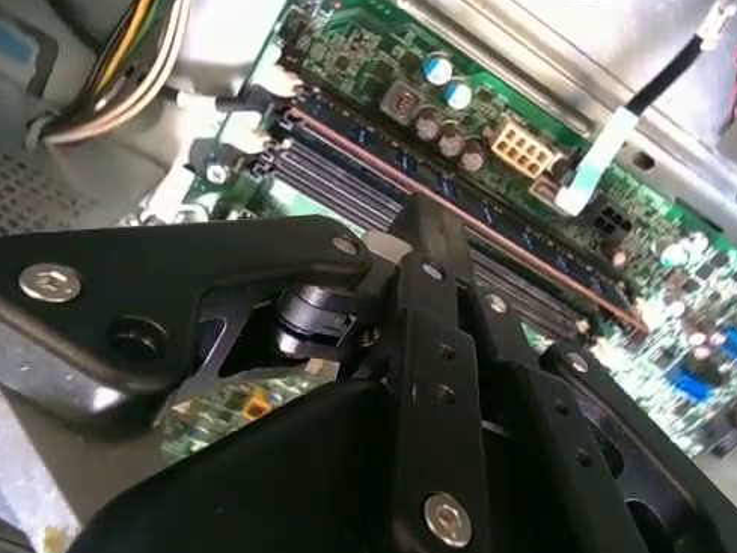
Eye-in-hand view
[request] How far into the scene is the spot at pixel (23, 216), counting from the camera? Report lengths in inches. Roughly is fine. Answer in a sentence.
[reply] In this image, the depth of the spot at pixel (23, 216) is roughly 6 inches.
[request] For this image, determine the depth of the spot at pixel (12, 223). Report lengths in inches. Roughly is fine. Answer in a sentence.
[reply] Seen from the camera, the spot at pixel (12, 223) lies at a depth of 6 inches.
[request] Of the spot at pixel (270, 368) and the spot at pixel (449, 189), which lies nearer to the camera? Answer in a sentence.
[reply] When the spot at pixel (270, 368) and the spot at pixel (449, 189) are compared by distance to the camera, the closer is the spot at pixel (270, 368).
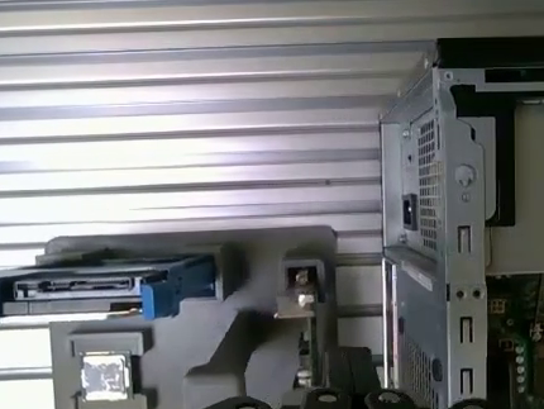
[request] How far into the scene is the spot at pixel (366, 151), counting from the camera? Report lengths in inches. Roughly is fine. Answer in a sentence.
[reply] In this image, the depth of the spot at pixel (366, 151) is roughly 15 inches.
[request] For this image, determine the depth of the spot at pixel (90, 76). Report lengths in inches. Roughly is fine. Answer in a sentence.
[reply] Seen from the camera, the spot at pixel (90, 76) lies at a depth of 15 inches.
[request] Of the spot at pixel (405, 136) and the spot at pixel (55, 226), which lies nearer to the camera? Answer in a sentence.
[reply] When the spot at pixel (405, 136) and the spot at pixel (55, 226) are compared by distance to the camera, the closer is the spot at pixel (405, 136).
